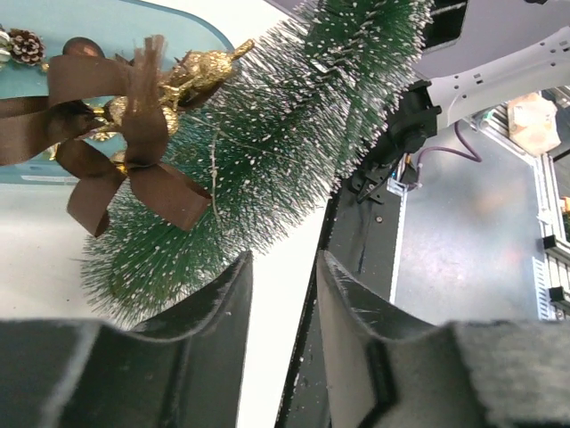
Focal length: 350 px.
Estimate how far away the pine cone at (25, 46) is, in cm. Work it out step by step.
Physical size ≈ 3.8 cm
Edges: (23, 63), (28, 31)
Size in pixels = √((28 - 23)² + (63 - 31)²) = 32 px
Distance = focal length × physical size / size in pixels = 350 × 3.8 / 32 = 41.6 cm
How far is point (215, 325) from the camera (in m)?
0.074
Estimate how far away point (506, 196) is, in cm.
77.1
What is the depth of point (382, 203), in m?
0.595
